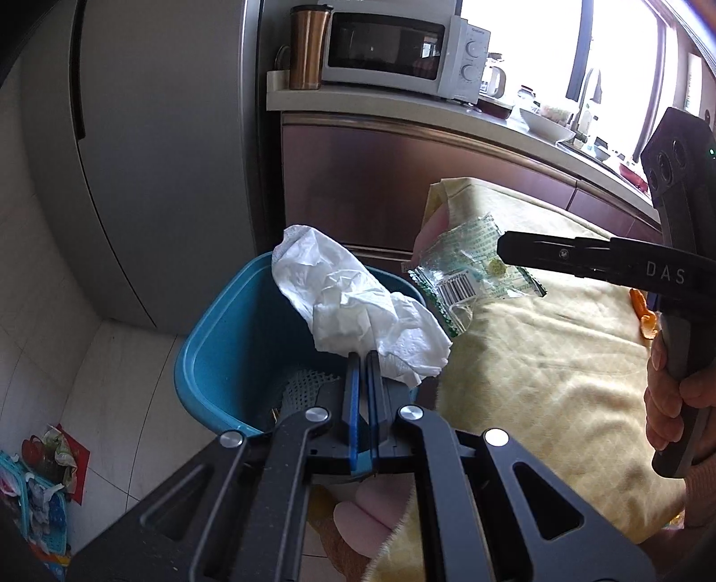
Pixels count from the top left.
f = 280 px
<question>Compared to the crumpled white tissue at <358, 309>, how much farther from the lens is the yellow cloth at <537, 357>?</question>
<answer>4.7 centimeters</answer>
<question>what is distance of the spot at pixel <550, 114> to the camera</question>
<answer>73.1 centimeters</answer>
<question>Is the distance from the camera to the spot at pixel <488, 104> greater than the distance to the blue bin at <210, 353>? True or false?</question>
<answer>true</answer>
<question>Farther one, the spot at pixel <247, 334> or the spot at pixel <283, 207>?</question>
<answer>the spot at pixel <283, 207></answer>
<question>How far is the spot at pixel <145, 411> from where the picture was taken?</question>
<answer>66.8 centimeters</answer>
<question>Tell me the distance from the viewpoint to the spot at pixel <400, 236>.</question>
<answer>65.8 centimeters</answer>
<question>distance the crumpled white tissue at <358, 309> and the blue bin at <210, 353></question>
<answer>18.1 centimeters</answer>
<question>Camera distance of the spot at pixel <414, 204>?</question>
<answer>59.5 centimeters</answer>
